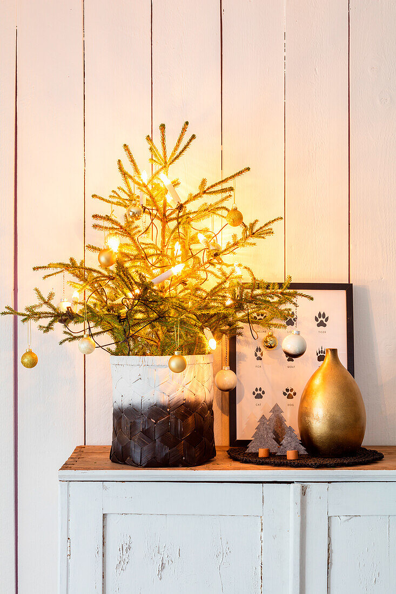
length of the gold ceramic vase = 0.26 metres
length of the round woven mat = 0.36 metres
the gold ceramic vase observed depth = 1.83 metres
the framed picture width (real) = 0.32 metres
